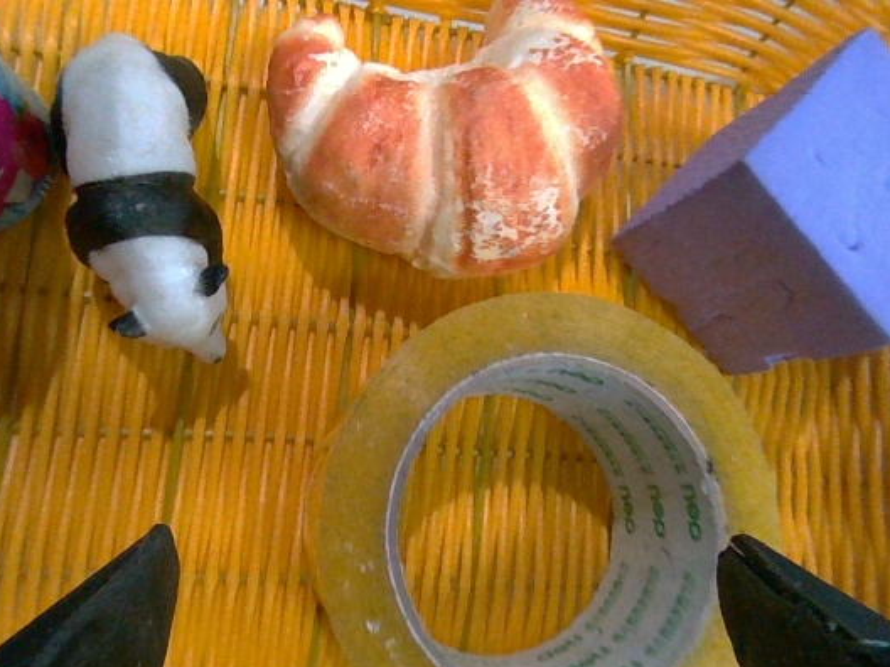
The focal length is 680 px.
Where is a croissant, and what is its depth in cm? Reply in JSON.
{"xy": [457, 169], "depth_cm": 15.9}
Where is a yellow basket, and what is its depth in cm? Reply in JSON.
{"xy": [19, 438], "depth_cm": 17.7}
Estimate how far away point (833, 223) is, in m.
0.158
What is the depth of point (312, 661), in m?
0.182
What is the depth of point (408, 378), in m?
0.146
